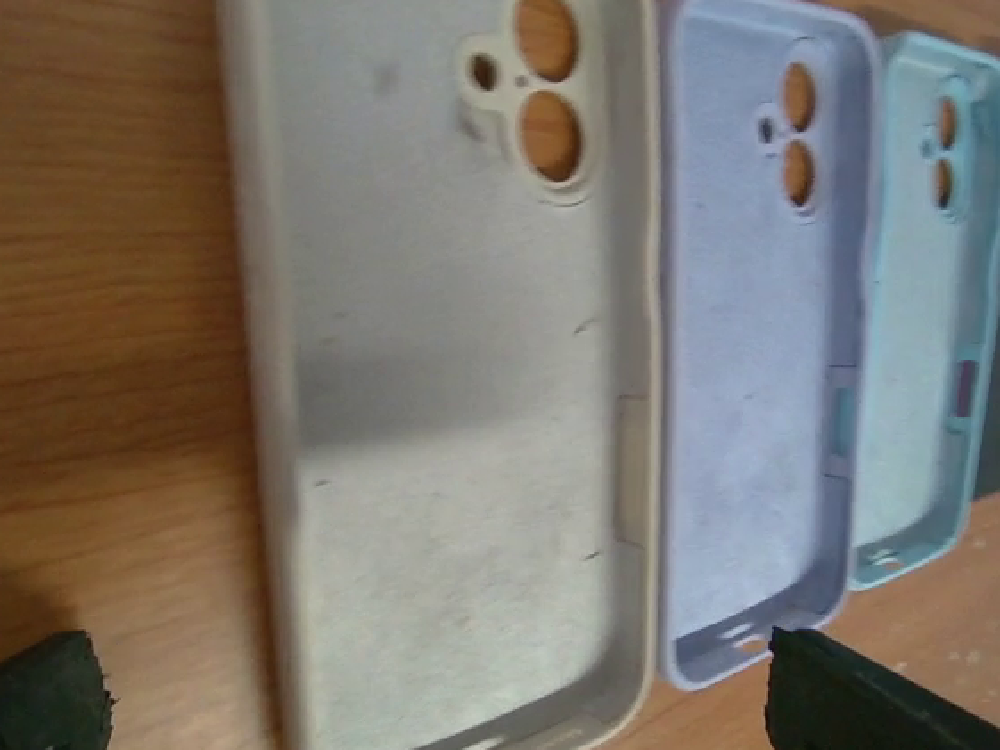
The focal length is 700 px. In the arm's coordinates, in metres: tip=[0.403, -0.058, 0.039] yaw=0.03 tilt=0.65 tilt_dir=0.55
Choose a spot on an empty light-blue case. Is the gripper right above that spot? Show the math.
Empty light-blue case: pixel (929, 293)
Spot straight below the gripper: (351, 613)
Gap right in the picture ≈ 0.199 m
Gap up in the picture ≈ 0.057 m
Picture right, in the arm's axes = (cos(yaw), sin(yaw)) = (cos(0.03), sin(0.03)) = (1.000, 0.030)
Picture up, in the arm's axes = (-sin(yaw), cos(yaw)) = (-0.030, 1.000)
Move = gap right × picture right + gap up × picture up = 0.199 × (1.000, 0.030) + 0.057 × (-0.030, 1.000) = (0.197, 0.063) m
New position = tip + move = (0.403, -0.058) + (0.197, 0.063) = (0.600, 0.005) m
Distance to move = √(0.197² + 0.063²) = 0.207 m
Lined up (within 0.02 m)? 0.207 ≥ 0.02, so no
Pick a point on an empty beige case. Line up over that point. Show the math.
Empty beige case: pixel (457, 399)
Spot straight below the gripper: (351, 613)
Gap right in the picture ≈ 0.021 m
Gap up in the picture ≈ 0.034 m
Picture right, in the arm's axes = (cos(yaw), sin(yaw)) = (cos(0.03), sin(0.03)) = (1.000, 0.030)
Picture up, in the arm's axes = (-sin(yaw), cos(yaw)) = (-0.030, 1.000)
Move = gap right × picture right + gap up × picture up = 0.021 × (1.000, 0.030) + 0.034 × (-0.030, 1.000) = (0.020, 0.035) m
New position = tip + move = (0.403, -0.058) + (0.020, 0.035) = (0.423, -0.023) m
Distance to move = √(0.020² + 0.035²) = 0.040 m
Lined up already (within 0.02 m)? 0.040 ≥ 0.02, so no
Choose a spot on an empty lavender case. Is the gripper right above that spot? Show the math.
Empty lavender case: pixel (760, 328)
Spot straight below the gripper: (351, 613)
Gap right in the picture ≈ 0.109 m
Gap up in the picture ≈ 0.047 m
Picture right, in the arm's axes = (cos(yaw), sin(yaw)) = (cos(0.03), sin(0.03)) = (1.000, 0.030)
Picture up, in the arm's axes = (-sin(yaw), cos(yaw)) = (-0.030, 1.000)
Move = gap right × picture right + gap up × picture up = 0.109 × (1.000, 0.030) + 0.047 × (-0.030, 1.000) = (0.108, 0.050) m
New position = tip + move = (0.403, -0.058) + (0.108, 0.050) = (0.511, -0.008) m
Distance to move = √(0.108² + 0.050²) = 0.119 m
Lined up (within 0.02 m)? 0.119 ≥ 0.02, so no
